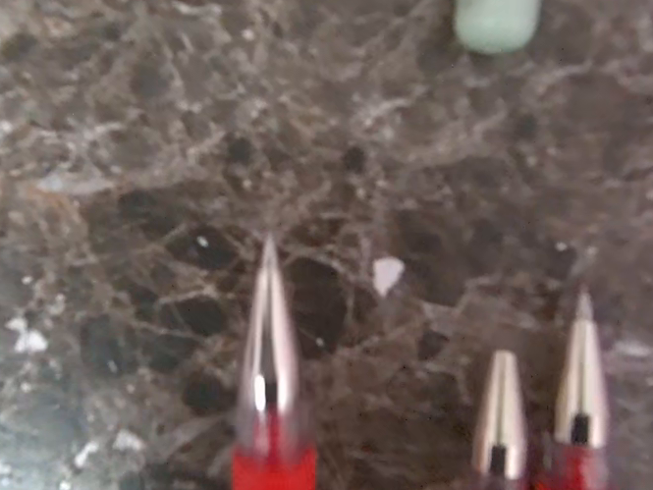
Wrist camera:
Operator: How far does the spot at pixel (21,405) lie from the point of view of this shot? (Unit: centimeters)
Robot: Roughly 9.3 cm from the viewpoint.
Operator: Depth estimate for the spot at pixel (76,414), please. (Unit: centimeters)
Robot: Depth: 9.4 cm.
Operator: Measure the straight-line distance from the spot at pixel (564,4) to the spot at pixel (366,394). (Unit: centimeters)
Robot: It's about 5.8 cm.
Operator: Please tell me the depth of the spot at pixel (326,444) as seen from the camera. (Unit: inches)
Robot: Approximately 3.8 in.
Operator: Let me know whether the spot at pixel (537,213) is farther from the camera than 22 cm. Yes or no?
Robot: No
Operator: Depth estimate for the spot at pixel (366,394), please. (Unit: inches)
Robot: Roughly 3.8 in.
